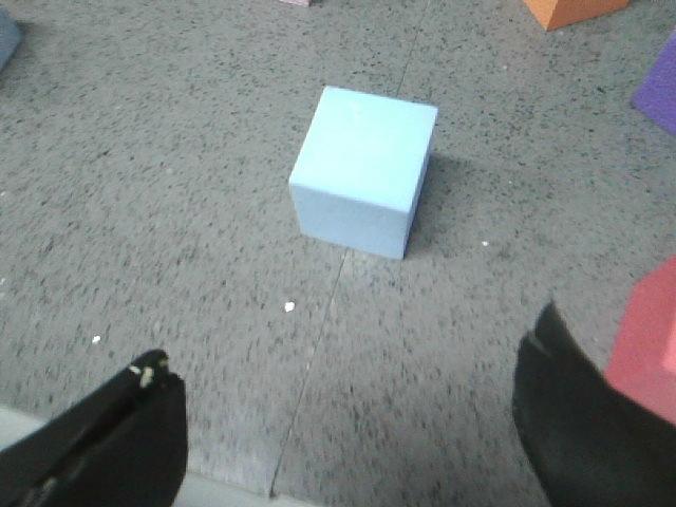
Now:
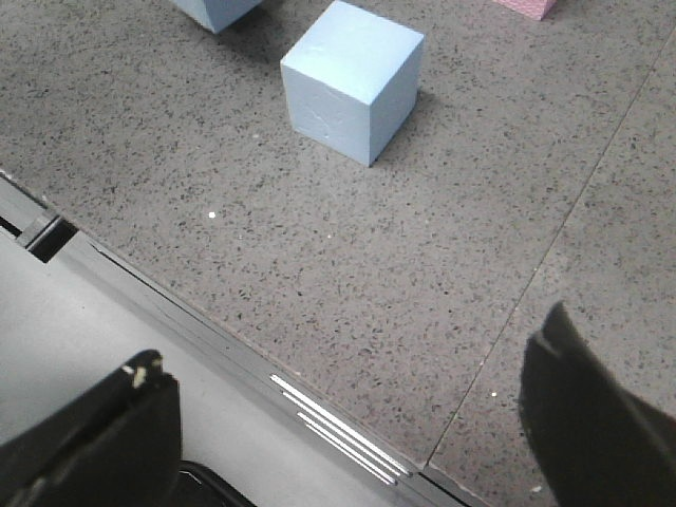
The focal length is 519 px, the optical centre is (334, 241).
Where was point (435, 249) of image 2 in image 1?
[244, 264]
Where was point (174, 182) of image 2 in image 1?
out of view
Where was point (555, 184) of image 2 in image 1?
hidden
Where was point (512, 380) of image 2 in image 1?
[338, 374]
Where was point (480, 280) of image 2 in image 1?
[292, 283]
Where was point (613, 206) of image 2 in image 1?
hidden
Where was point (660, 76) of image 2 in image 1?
[427, 35]
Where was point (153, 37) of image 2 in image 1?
out of view
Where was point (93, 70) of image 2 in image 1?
out of view
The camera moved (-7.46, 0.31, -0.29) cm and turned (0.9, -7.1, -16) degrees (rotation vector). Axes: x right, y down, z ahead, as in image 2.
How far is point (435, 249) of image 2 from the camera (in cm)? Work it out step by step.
In image 1: (244, 264)
Lens distortion: small
With the camera's turn undone = (244, 264) rotated by (-0.9, 7.1, 16) degrees = (304, 255)
Parallax in x = 304 − 435 = -131 px
Pixels from centre = 304 − 334 = -30 px
Depth = (focal length × move right − pixels from centre × move ahead) / parallax = (519 × (-7.46) − (-30) × (-0.29)) / (-131) = (-3871.74 − 8.7) / (-131) = -3880.44 / (-131) = 29.6 cm
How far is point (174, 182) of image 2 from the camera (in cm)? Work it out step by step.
In image 1: out of view, so can't triangulate
Depth by eye ≈ 32.7 cm
